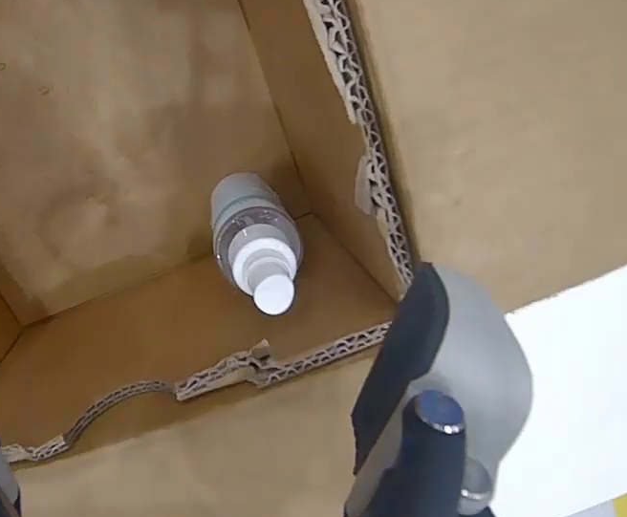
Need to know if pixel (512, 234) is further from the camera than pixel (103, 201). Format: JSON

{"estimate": false}

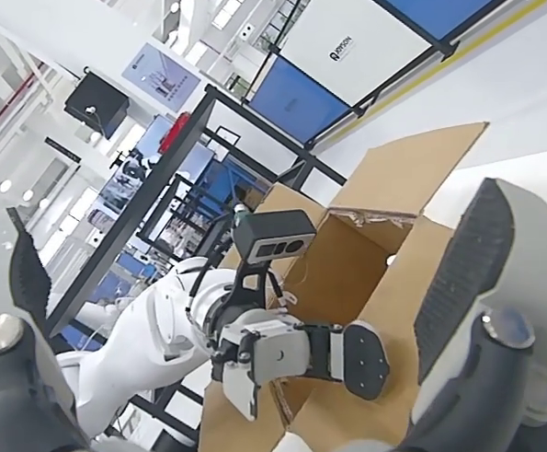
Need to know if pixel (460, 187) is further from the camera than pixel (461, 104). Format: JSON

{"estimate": false}

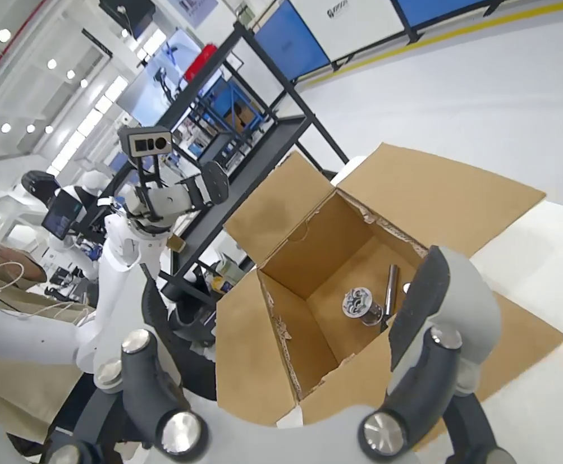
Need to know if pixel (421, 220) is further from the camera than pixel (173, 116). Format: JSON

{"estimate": false}

